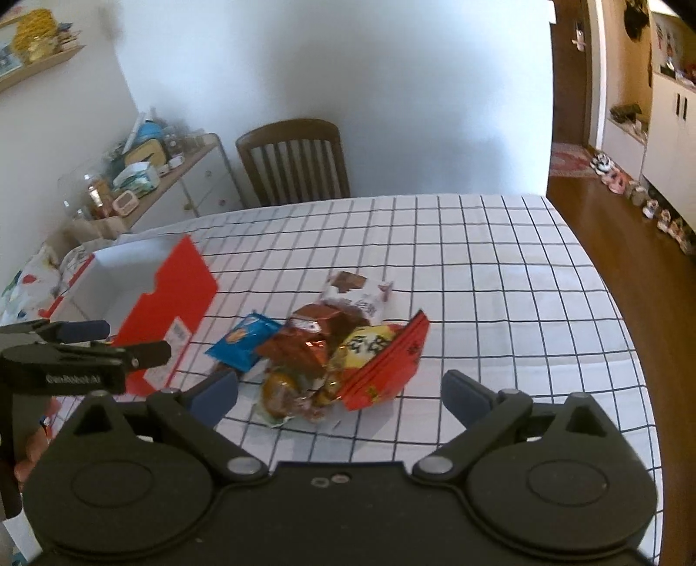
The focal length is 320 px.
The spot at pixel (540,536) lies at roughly 3.3 centimeters from the camera.
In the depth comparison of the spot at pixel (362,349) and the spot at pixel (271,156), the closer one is the spot at pixel (362,349).
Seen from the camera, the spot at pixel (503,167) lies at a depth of 102.9 centimeters.
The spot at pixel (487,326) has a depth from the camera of 32.5 centimeters.
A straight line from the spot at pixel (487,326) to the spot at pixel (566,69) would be 277.7 centimeters long.
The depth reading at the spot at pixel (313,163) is 109.5 centimeters.
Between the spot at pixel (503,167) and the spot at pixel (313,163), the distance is 70.9 centimeters.
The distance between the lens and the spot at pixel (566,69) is 161.1 centimeters.
